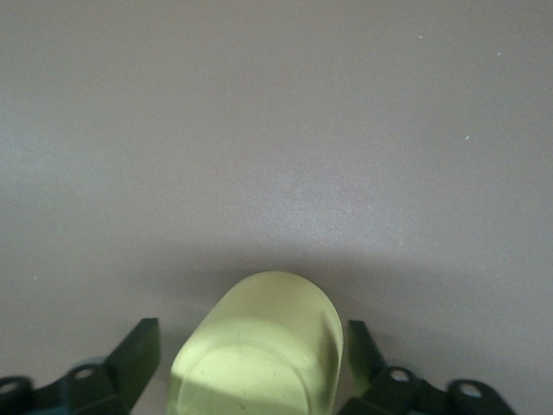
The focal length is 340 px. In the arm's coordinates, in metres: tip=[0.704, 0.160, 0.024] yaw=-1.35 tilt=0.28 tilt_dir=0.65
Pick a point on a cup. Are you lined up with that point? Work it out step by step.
Cup: at (259, 345)
Going straight down, the gripper lands at: (256, 330)
Offset right in the image ≈ 0.012 m
Offset up in the image ≈ 0.009 m, ignoring height (the point only appears below the landing spot because of the viewpoint)
Image right, in the arm's axes = (cos(yaw), sin(yaw)) = (cos(-1.35), sin(-1.35)) = (0.219, -0.976)
Image up, in the arm's axes = (-sin(yaw), cos(yaw)) = (0.976, 0.219)
Move = offset right * image right + offset up * image up = 0.012 * (0.219, -0.976) + 0.009 * (0.976, 0.219) = (0.011, -0.010) m
New position = tip + move = (0.704, 0.160) + (0.011, -0.010) = (0.715, 0.150) m
Length of the move = sqrt(0.011^2 + (-0.010)^2) = 0.015 m
Lined up (within 0.02 m)? 0.015 < 0.02, so yes
